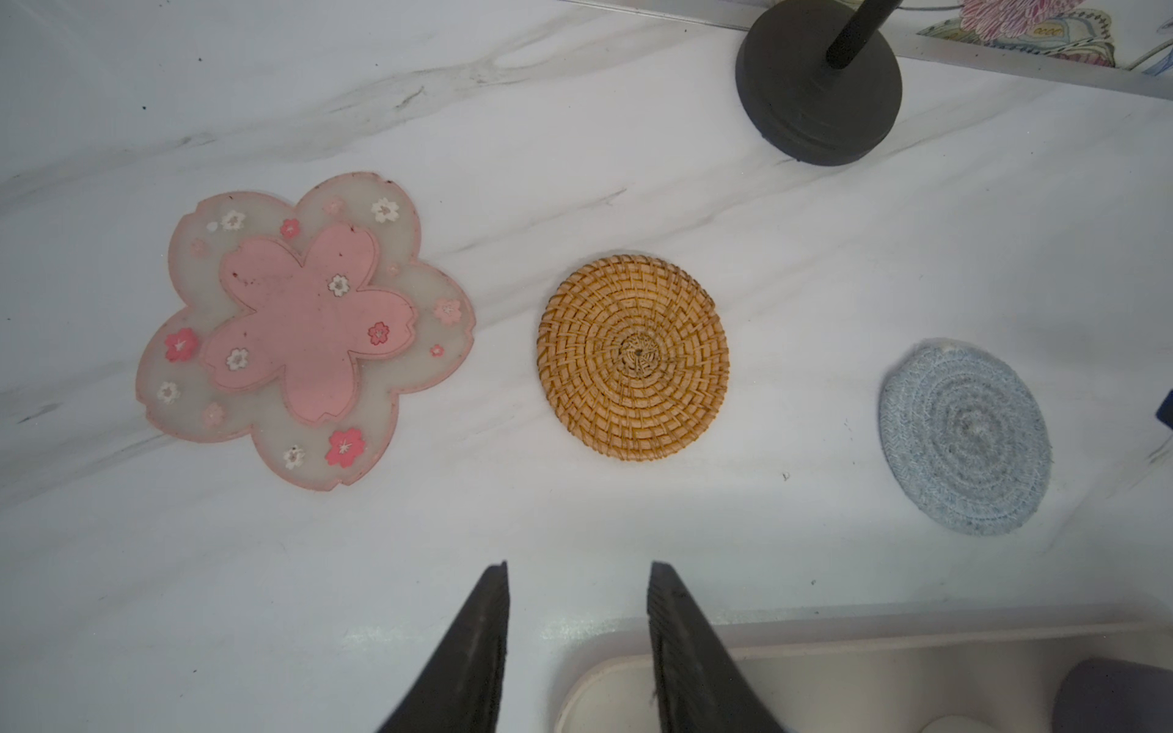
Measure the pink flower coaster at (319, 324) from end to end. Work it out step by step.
Real span ≈ 14.8 cm
Edge pixels: (168, 263), (449, 374)
Span in pixels = √((449 − 168)² + (374 − 263)²) = 302 px
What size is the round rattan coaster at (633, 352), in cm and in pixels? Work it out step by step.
Real span ≈ 10.6 cm
Edge pixels: (599, 260), (666, 455)
Span in pixels = √((666 − 599)² + (455 − 260)²) = 206 px
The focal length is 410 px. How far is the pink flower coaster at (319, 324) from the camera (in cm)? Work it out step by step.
Distance = focal length × real span / span in pixels = 410 × 14.8 / 302 = 20.1 cm
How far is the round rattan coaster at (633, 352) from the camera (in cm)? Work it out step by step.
Distance = focal length × real span / span in pixels = 410 × 10.6 / 206 = 21.1 cm
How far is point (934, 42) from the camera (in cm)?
33.3
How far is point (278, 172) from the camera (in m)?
0.22
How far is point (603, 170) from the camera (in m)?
0.25
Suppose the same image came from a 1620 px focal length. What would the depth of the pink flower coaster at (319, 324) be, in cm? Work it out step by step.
Distance = focal length × real span / span in pixels = 1620 × 14.8 / 302 = 79.4 cm
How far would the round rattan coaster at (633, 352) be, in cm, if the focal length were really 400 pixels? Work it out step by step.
Distance = focal length × real span / span in pixels = 400 × 10.6 / 206 = 20.6 cm
